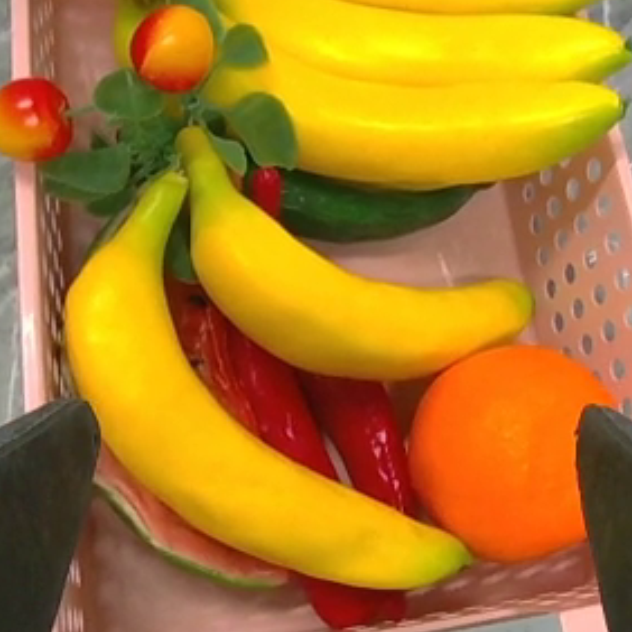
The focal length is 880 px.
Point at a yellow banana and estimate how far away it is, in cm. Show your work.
Location: (227, 482)
Edges: (98, 249), (351, 583)
Apparent span = √((351 − 98)² + (583 − 249)²) = 419 px
Actual span ≈ 12.8 cm
Distance = focal length × actual span / apparent span = 880 × 12.8 / 419 = 26.9 cm
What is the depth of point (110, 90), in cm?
25.7
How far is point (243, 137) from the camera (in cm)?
29.3
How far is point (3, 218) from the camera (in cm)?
34.0
